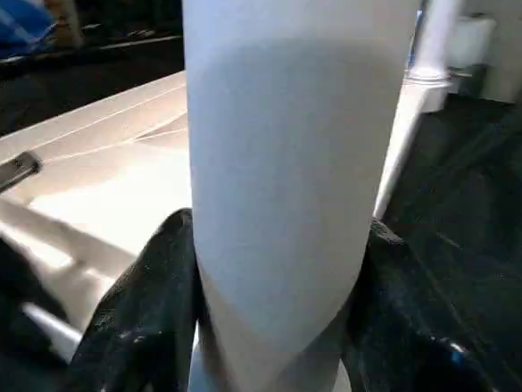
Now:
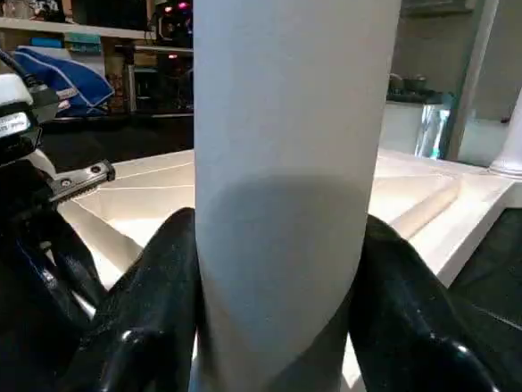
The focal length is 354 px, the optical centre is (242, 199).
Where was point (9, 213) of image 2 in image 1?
out of view
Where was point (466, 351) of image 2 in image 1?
on the gripper
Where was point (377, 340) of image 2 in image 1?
on the gripper
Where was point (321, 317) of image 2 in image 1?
on the gripper
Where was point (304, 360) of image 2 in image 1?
on the gripper
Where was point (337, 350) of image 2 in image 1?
on the gripper
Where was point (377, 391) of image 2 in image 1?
on the gripper
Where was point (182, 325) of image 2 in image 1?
on the gripper
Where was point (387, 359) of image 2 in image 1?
on the gripper
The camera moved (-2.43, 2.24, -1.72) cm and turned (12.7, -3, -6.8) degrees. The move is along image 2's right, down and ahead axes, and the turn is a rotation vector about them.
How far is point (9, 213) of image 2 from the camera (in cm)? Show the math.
In image 1: out of view, so can't triangulate
Estimated depth: about 18.8 cm
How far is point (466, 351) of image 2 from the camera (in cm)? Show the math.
In image 1: it moves with the camera, so can't triangulate
Estimated depth: about 4.7 cm
